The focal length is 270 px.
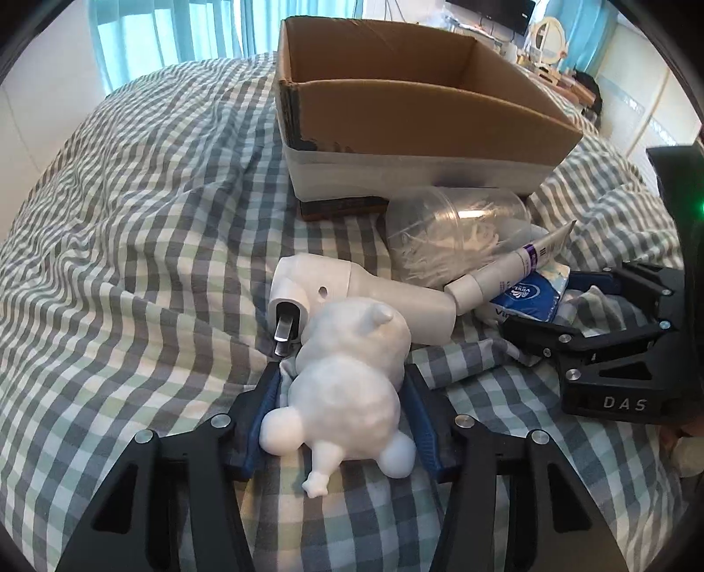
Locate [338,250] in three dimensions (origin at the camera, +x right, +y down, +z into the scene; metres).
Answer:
(-0.002, -0.034, 0.177)

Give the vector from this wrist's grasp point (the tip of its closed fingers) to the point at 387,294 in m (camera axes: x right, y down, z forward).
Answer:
(0.024, -0.038, 0.008)

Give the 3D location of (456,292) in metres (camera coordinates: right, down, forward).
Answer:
(0.065, -0.005, 0.143)

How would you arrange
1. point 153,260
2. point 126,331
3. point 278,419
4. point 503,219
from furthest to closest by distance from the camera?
point 503,219
point 153,260
point 126,331
point 278,419

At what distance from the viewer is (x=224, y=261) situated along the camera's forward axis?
0.143 m

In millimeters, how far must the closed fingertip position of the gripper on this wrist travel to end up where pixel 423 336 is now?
49

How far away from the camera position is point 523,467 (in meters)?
0.056

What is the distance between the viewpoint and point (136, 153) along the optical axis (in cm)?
17.7

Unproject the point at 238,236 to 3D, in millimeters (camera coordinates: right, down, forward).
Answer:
(-67, -43, 164)

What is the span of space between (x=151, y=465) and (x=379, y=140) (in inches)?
6.48

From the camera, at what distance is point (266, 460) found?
0.255 feet

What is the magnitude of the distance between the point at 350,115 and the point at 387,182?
57mm

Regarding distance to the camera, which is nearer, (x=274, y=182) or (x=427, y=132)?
(x=427, y=132)

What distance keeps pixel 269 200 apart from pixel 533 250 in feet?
0.604

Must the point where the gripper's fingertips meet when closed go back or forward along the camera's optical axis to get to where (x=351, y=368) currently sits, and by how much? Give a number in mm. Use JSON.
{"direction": "back", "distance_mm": 43}

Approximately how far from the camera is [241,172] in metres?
0.183

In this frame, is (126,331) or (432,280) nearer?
(126,331)

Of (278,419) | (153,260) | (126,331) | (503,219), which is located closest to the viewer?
(278,419)

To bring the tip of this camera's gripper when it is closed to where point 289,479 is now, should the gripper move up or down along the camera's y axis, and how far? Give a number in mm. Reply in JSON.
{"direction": "down", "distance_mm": 24}

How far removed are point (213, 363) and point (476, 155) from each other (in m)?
0.189

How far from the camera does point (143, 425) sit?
0.073 m

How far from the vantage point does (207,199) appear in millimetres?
155

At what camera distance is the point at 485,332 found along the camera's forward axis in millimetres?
155

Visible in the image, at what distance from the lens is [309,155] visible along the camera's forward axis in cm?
12.9

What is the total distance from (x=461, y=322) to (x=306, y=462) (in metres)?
0.126

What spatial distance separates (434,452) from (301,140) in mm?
143

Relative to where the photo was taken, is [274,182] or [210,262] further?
[274,182]
